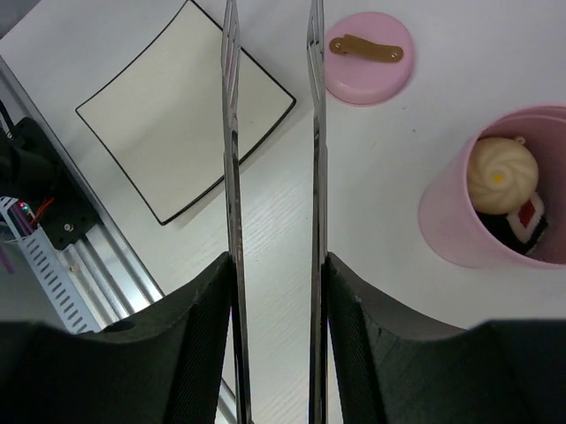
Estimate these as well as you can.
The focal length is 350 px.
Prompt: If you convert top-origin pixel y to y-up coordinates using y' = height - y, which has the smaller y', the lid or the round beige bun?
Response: the round beige bun

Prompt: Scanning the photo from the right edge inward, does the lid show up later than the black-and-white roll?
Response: yes

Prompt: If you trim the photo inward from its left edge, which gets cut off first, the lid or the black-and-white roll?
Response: the lid

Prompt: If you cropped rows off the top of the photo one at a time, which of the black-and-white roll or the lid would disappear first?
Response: the lid

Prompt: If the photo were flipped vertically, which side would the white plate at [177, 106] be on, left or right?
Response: left

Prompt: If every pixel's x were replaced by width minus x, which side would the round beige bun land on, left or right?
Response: left

